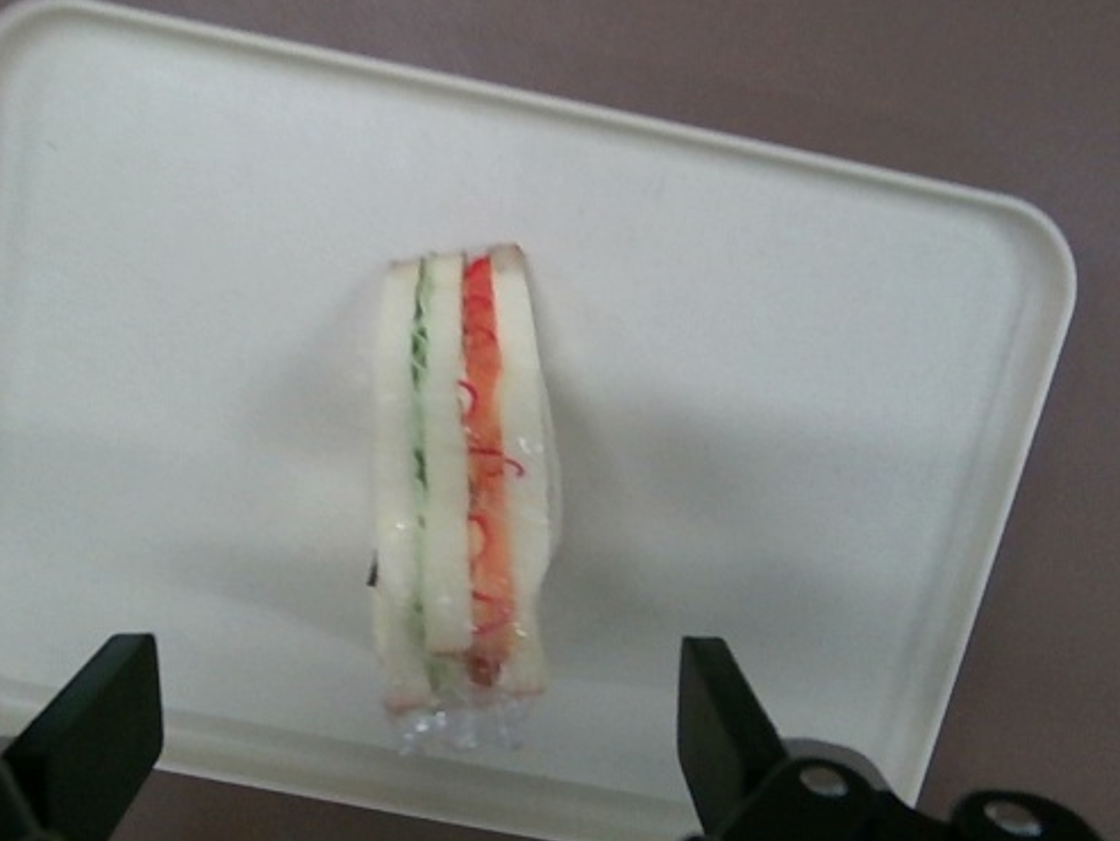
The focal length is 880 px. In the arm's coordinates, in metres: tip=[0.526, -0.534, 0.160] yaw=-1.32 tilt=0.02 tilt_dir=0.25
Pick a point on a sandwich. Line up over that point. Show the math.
Sandwich: at (466, 492)
Where the gripper would land: (448, 503)
Gap right in the image ≈ 0.005 m
Gap up in the image ≈ 0.003 m
Image right, in the arm's axes = (cos(yaw), sin(yaw)) = (cos(-1.32), sin(-1.32)) = (0.248, -0.969)
Image up, in the arm's axes = (-sin(yaw), cos(yaw)) = (0.969, 0.248)
Move = gap right × image right + gap up × image up = 0.005 × (0.248, -0.969) + 0.003 × (0.969, 0.248) = (0.004, -0.004) m
Goal = tip + move = (0.526, -0.534) + (0.004, -0.004) = (0.530, -0.538) m
Distance to move = √(0.004² + (-0.004)²) = 0.006 m
Lined up before moving (within 0.02 m)? 0.006 < 0.02, so yes
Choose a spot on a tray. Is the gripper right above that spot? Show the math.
Tray: at (123, 307)
Where the gripper would land: (448, 503)
Gap right in the image ≈ -0.115 m
Gap up in the image ≈ 0.053 m
Image right, in the arm's axes = (cos(yaw), sin(yaw)) = (cos(-1.32), sin(-1.32)) = (0.248, -0.969)
Image up, in the arm's axes = (-sin(yaw), cos(yaw)) = (0.969, 0.248)
Move = gap right × image right + gap up × image up = -0.115 × (0.248, -0.969) + 0.053 × (0.969, 0.248) = (0.023, 0.125) m
Goal = tip + move = (0.526, -0.534) + (0.023, 0.125) = (0.549, -0.409) m
Distance to move = √(0.023² + 0.125²) = 0.127 m
Lined up (within 0.02 m)? 0.127 ≥ 0.02, so no
